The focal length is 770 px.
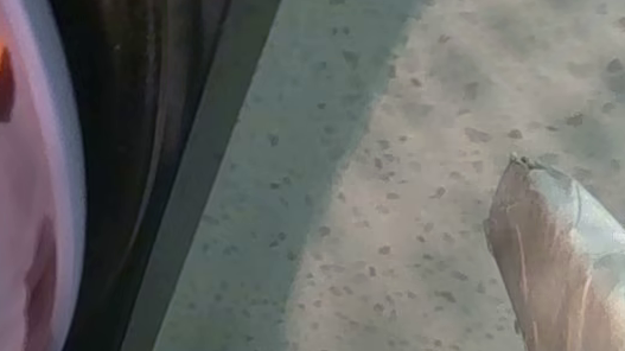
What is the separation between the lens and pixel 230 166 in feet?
0.686

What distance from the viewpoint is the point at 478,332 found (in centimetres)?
20.9

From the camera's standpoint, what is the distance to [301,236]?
0.696ft

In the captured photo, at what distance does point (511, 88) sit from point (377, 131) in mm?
31

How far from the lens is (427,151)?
0.192 metres

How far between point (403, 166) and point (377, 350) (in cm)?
5.8

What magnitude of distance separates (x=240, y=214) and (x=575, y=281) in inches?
4.69

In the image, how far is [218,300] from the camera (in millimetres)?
230

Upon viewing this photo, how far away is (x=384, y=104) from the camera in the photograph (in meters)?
0.190

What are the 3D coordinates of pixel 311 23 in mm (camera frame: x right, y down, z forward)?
(-1, -36, 186)

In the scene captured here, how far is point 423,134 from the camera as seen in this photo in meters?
0.190

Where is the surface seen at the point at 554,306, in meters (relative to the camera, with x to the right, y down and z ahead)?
(0.033, 0.019, 0.114)

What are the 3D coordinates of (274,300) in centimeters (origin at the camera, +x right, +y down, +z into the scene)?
(-1.2, 3.7, 22.4)

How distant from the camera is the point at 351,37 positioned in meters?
0.185

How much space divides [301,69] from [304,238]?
48 millimetres

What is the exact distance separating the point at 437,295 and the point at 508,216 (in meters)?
0.083

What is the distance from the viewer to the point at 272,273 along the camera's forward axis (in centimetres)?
22.0
